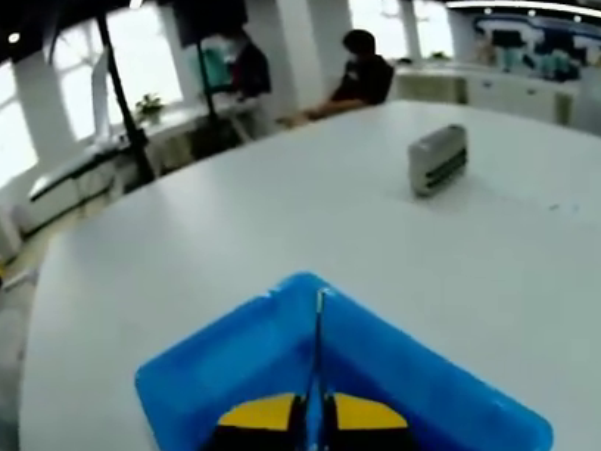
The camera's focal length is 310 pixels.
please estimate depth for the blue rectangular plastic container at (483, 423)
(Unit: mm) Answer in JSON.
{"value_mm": 97}

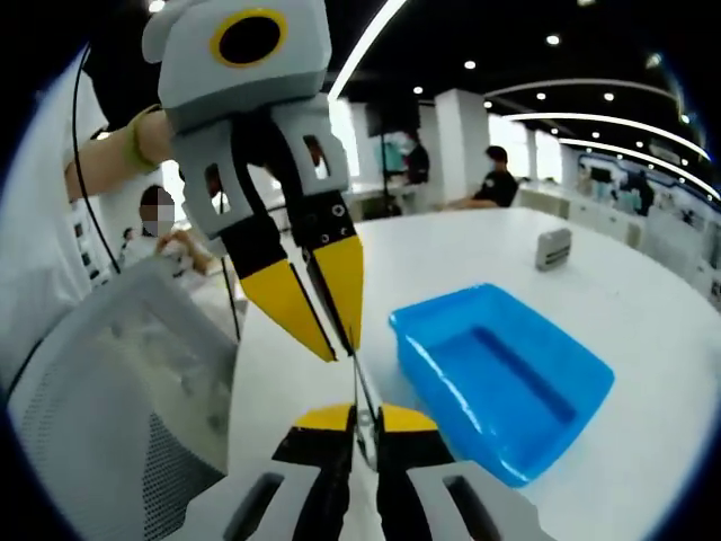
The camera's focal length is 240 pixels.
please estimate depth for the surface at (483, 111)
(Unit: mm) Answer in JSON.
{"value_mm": 2744}

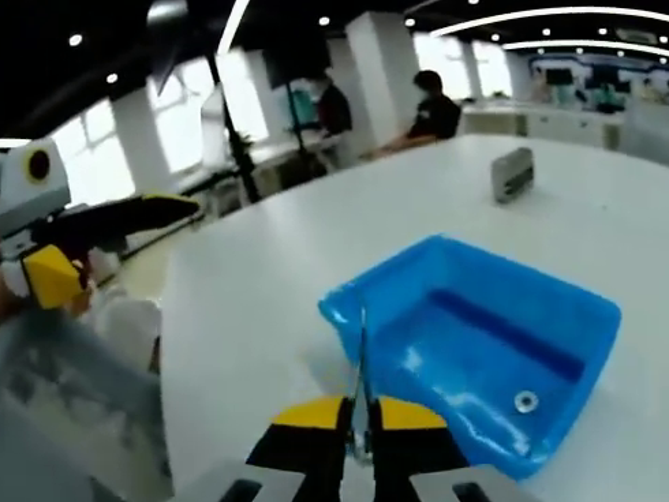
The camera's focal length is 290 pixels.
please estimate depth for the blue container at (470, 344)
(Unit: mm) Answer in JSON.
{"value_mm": 186}

